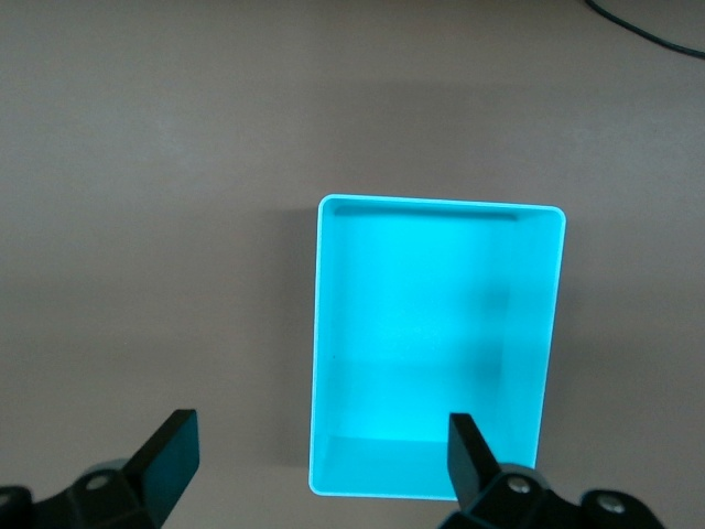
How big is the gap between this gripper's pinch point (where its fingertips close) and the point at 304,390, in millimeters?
399

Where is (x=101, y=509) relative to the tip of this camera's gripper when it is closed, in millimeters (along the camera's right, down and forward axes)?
(-47, -5, -68)

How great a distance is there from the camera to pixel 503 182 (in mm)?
507

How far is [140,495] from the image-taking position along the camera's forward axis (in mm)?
112

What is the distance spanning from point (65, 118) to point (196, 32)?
0.187 metres

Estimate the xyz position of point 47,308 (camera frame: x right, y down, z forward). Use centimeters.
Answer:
(-38.7, 5.3, 53.2)

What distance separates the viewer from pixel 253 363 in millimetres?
541

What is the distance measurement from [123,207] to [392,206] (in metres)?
0.325

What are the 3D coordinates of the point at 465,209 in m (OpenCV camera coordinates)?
(0.131, -0.067, 0.508)

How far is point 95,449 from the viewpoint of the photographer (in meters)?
0.559

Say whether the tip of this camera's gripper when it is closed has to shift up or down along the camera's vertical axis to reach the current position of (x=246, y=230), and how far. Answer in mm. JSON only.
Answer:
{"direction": "up", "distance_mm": 103}

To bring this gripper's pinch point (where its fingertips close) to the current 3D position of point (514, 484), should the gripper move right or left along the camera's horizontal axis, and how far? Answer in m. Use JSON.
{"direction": "right", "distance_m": 0.050}

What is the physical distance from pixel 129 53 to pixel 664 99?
0.624m

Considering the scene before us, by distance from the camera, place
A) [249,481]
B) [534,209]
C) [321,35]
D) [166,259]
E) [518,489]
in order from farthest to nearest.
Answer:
1. [249,481]
2. [166,259]
3. [321,35]
4. [534,209]
5. [518,489]

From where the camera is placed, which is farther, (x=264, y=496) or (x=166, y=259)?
(x=264, y=496)

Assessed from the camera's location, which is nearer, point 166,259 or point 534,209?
point 534,209

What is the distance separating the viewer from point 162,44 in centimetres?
48.7

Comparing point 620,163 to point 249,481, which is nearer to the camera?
point 620,163

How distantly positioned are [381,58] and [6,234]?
50.2 centimetres

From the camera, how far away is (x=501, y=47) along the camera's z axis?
485 millimetres

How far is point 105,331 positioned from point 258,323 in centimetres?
19.6

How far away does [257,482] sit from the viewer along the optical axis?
1.851 feet

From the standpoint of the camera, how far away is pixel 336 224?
516mm

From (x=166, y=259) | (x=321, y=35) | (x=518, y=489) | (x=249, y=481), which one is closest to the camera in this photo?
(x=518, y=489)

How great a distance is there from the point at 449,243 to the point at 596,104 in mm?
233

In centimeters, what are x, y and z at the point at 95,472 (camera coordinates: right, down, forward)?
(-6.8, 5.4, 11.0)

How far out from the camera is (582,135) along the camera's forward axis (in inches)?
19.62
